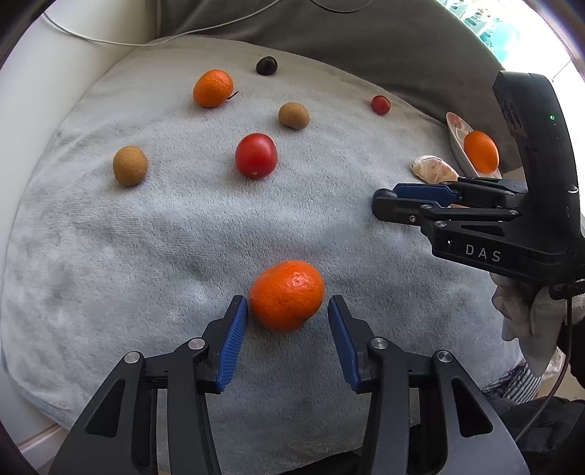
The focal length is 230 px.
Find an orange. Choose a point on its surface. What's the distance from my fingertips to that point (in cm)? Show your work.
Where the fingertips would meet: pixel (288, 301), depth: about 13.1 cm
Orange: pixel (287, 292), depth: about 10.2 cm
Forward = object depth - fingertip depth = 10.2 - 13.1 = -2.9 cm
Right of the fingertips: about 0.0 cm
Down from the fingertips: about -1.2 cm
Distance = sqrt(forward^2 + right^2 + down^2) = sqrt((-2.9)^2 + 0.0^2 + (-1.2)^2) = 3.1 cm
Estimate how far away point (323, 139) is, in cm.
18.8
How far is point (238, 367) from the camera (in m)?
0.112
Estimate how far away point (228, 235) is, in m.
0.136
